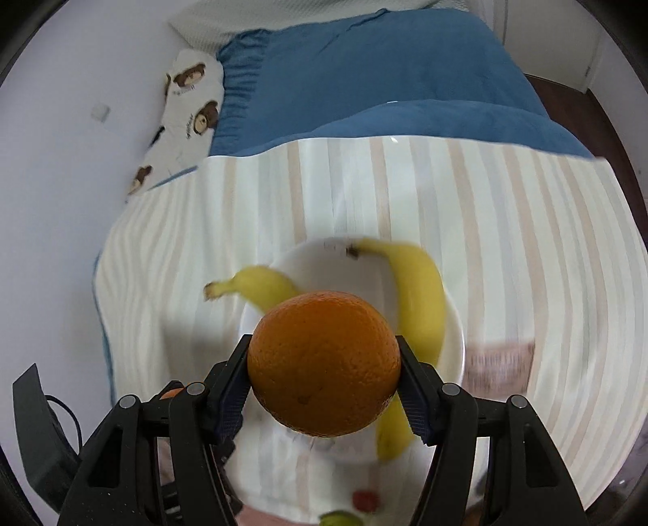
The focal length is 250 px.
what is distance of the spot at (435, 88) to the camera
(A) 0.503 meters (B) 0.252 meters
A
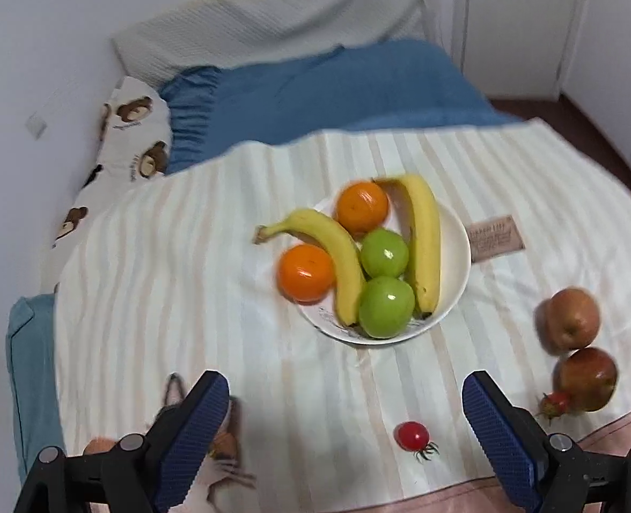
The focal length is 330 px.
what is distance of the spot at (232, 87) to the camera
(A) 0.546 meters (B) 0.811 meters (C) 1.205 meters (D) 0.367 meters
C
